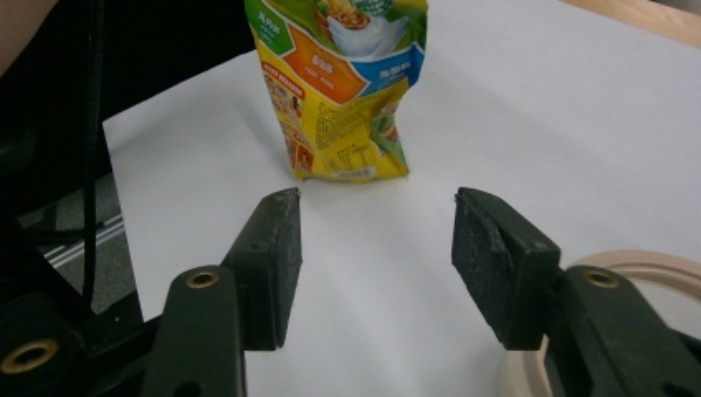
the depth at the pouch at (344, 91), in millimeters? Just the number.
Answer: 202
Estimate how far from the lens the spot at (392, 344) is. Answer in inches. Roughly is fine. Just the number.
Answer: 9
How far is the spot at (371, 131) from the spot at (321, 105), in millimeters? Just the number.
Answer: 49
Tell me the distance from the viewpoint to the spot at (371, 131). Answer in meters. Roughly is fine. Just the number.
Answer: 0.25
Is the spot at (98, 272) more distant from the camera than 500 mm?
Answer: Yes.
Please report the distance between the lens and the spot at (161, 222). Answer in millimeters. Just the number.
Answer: 310
